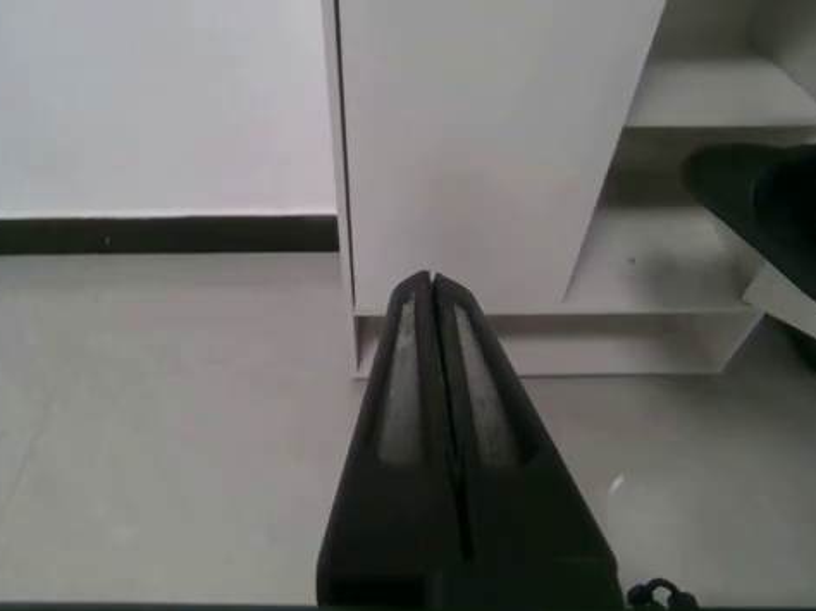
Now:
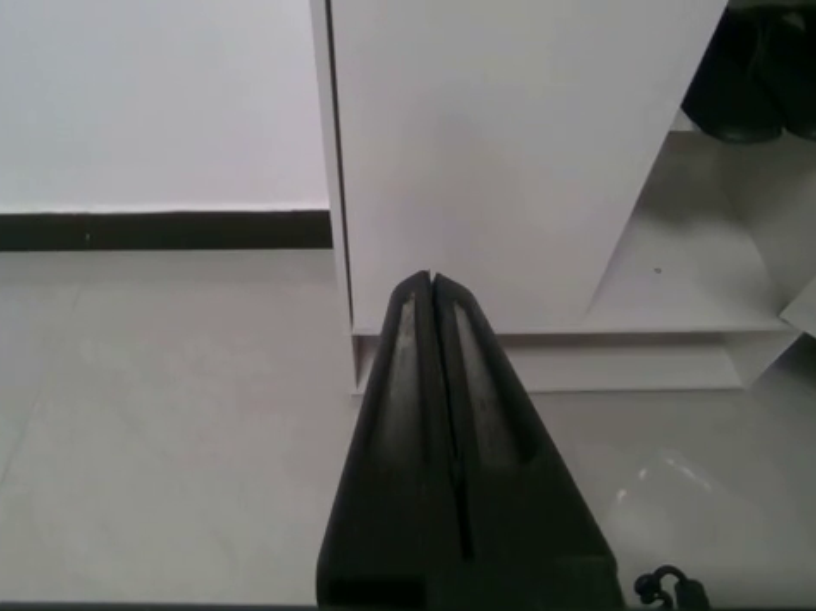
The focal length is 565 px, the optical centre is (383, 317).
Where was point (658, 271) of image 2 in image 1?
[630, 260]
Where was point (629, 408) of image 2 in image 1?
[610, 392]
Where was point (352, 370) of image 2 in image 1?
[353, 352]
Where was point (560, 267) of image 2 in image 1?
[538, 249]
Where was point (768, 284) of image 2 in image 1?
[730, 271]
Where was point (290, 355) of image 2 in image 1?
[295, 345]
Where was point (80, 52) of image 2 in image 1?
[110, 69]
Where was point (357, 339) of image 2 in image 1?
[358, 321]
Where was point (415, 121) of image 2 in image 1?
[407, 112]
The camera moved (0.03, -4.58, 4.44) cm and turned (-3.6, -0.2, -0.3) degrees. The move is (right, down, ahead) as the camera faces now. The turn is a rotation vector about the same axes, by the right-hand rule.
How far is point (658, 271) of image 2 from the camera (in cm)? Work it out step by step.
Same point in image 1: (630, 260)
Lens distortion: small
With the camera's turn undone = (630, 260) rotated by (3.6, 0.2, 0.3) degrees = (635, 225)
Disparity in y = 225 - 271 = -46 px
Pixels from centre = 225 - 317 = -92 px
Depth = (focal length * move down - pixels from centre * move ahead) / disparity = (565 * (-4.58) - (-92) * 4.44) / (-46) = (-2587.7 - (-408.48)) / (-46) = -2179.22 / (-46) = 47.4 cm
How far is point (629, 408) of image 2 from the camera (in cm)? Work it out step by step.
Same point in image 1: (610, 392)
Lens distortion: small
With the camera's turn undone = (610, 392) rotated by (3.6, 0.2, 0.3) degrees = (611, 357)
Disparity in y = 357 - 408 = -51 px
Pixels from centre = 357 - 317 = 40 px
Depth = (focal length * move down - pixels from centre * move ahead) / disparity = (565 * (-4.58) - 40 * 4.44) / (-51) = (-2587.7 - 177.6) / (-51) = -2765.3 / (-51) = 54.2 cm
